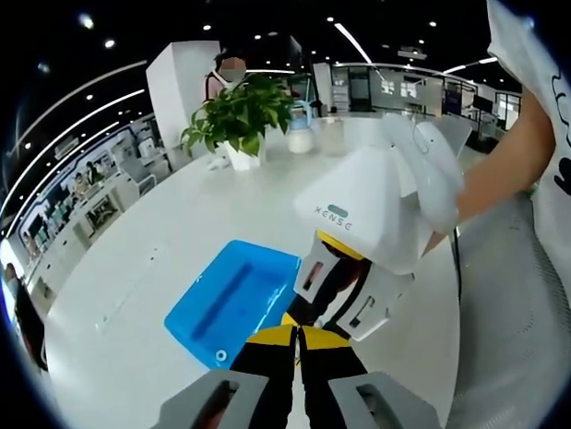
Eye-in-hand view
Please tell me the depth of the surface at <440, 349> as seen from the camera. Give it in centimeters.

The camera is 13.5 centimeters from the surface at <440, 349>.

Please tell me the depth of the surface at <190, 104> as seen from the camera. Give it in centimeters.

The camera is 234.4 centimeters from the surface at <190, 104>.

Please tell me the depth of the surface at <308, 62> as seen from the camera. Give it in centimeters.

The camera is 161.5 centimeters from the surface at <308, 62>.

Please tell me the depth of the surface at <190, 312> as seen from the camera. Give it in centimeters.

The camera is 21.9 centimeters from the surface at <190, 312>.

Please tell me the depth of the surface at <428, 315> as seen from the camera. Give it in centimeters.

The camera is 17.8 centimeters from the surface at <428, 315>.

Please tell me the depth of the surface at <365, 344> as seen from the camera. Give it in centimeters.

The camera is 17.7 centimeters from the surface at <365, 344>.

